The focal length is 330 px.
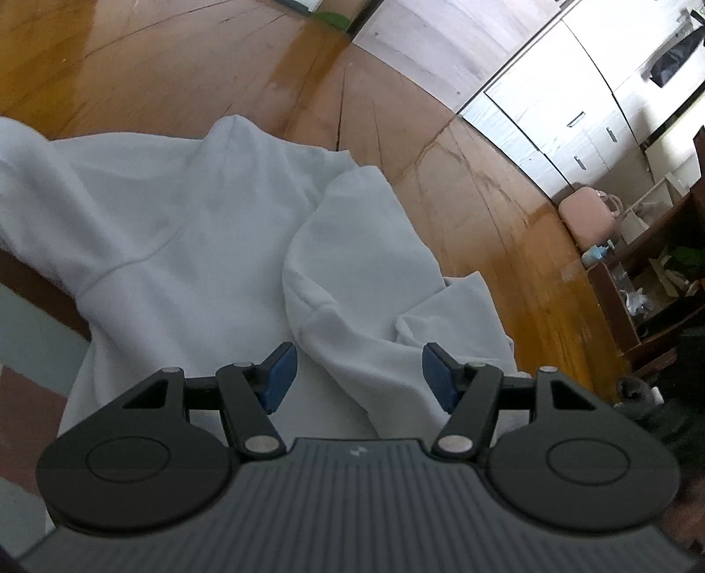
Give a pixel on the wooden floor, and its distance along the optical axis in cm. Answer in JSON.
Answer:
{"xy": [476, 199], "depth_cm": 57.9}

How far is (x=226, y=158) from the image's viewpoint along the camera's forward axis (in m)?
0.214

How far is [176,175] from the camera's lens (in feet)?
0.604

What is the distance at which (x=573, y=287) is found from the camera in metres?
0.762

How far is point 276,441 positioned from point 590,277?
1.284 m

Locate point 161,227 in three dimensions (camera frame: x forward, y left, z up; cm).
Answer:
(16.2, 10.9, 3.3)

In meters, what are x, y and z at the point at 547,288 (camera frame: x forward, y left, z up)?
(0.588, -0.378, -0.005)

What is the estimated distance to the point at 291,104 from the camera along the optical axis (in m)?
0.374

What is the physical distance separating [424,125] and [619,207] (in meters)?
1.088

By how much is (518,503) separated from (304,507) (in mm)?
38

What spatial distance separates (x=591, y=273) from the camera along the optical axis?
101.4cm

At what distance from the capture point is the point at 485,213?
567 millimetres

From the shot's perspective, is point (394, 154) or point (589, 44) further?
point (589, 44)

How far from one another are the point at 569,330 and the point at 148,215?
684mm

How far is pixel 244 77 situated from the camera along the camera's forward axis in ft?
1.144

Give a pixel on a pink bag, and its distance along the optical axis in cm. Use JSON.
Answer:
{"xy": [588, 216], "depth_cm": 113.0}

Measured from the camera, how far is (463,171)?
62.4 centimetres

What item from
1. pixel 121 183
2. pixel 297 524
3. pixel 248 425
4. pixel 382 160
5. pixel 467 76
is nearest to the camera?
pixel 297 524

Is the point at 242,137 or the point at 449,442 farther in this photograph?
the point at 242,137
